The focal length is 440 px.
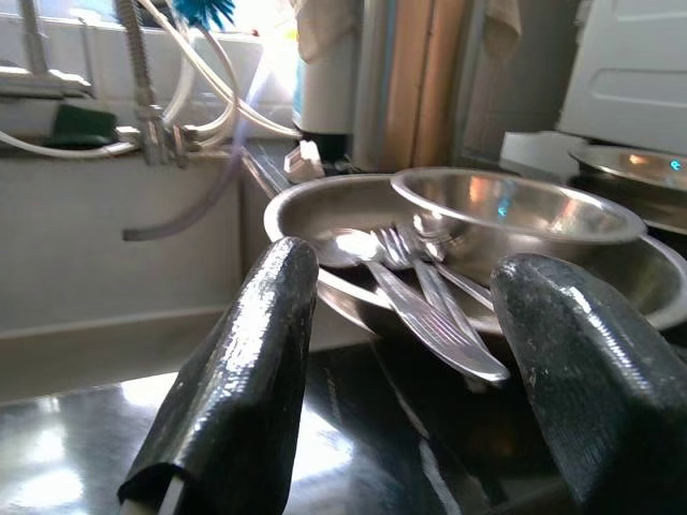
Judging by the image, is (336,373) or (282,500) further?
(336,373)

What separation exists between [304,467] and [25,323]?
59.0 centimetres

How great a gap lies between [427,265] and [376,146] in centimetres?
23.0

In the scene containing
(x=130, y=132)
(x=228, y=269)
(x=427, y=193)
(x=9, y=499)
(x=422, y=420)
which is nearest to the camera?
(x=9, y=499)

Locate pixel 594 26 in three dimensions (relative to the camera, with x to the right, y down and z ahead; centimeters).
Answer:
(31.1, -28.1, 53.0)

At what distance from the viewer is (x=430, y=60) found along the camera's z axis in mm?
385

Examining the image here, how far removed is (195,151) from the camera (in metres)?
0.43

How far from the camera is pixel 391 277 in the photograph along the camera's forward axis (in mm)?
189

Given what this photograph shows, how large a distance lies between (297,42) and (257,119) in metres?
0.11

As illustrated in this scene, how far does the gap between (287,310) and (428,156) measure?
0.38 meters

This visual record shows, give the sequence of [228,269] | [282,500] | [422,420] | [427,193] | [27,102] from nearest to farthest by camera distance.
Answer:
1. [282,500]
2. [422,420]
3. [427,193]
4. [27,102]
5. [228,269]

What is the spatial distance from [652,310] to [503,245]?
0.06m

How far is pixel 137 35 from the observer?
1.219 ft

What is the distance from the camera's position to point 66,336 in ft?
1.84

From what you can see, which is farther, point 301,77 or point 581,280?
point 301,77

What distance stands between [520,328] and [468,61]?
37.5 cm

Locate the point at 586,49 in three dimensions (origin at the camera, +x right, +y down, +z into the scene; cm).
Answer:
(30.8, -25.7, 54.1)

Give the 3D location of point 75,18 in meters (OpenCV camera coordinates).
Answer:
(-0.295, -0.255, 0.466)

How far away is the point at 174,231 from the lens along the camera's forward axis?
0.56 m

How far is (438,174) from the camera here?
26.3 cm

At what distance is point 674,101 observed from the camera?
1.488 ft

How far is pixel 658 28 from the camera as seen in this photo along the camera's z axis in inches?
18.23

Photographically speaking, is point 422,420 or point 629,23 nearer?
point 422,420
